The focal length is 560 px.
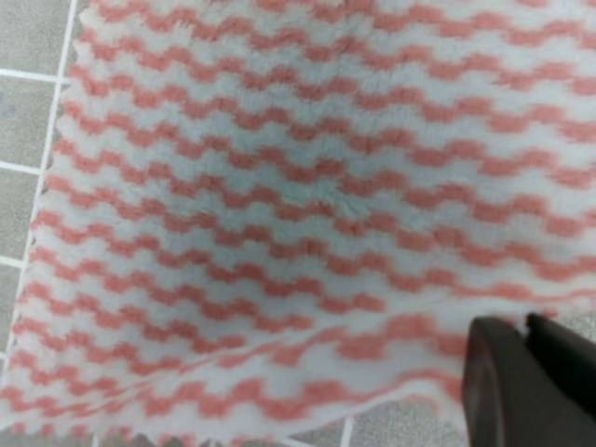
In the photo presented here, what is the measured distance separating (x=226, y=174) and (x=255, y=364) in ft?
0.237

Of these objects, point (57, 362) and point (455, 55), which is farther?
point (57, 362)

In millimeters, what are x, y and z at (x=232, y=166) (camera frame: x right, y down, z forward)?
(-21, -27, 210)

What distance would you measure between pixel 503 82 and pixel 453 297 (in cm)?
7.2

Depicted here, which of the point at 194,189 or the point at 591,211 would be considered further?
the point at 194,189

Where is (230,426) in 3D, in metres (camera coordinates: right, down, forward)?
(-0.018, 0.058, 0.177)

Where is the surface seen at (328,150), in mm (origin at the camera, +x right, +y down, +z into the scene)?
(14, -32, 201)

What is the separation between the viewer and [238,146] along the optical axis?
210 millimetres

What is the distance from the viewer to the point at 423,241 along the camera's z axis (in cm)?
19.2

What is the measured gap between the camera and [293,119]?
204 millimetres

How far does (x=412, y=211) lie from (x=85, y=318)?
133 mm

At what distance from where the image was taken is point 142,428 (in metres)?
0.191

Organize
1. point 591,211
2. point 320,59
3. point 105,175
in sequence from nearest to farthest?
point 591,211
point 320,59
point 105,175

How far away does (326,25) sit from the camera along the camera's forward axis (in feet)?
0.663

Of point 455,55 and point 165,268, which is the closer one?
point 455,55

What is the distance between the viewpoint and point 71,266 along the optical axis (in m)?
0.227

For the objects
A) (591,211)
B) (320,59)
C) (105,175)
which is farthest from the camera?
(105,175)

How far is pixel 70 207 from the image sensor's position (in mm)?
228

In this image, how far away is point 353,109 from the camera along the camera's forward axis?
0.199 metres

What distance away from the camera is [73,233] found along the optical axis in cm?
22.7

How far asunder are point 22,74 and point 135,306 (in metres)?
0.109

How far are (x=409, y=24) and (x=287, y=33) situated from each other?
4.3 centimetres

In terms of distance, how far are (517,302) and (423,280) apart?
0.030 metres
